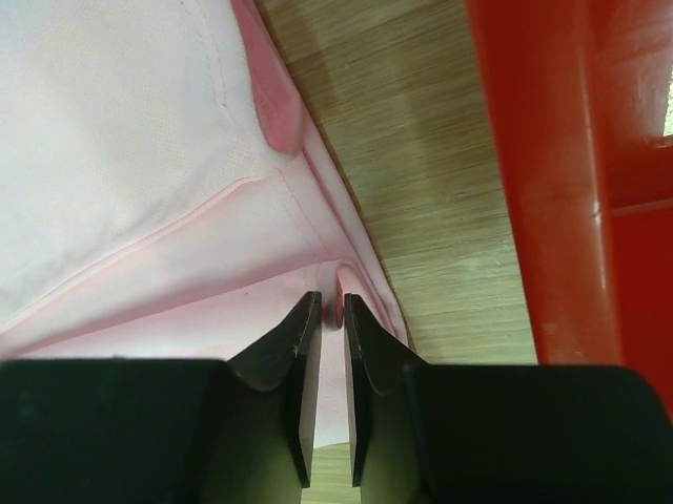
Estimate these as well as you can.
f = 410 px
Along the direction of approach, how far does the pink cloth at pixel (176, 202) lie ahead of the tips?
1.7 inches.
What lateral correction lines the TCP up with the pink cloth?
Left: 2.6 inches.
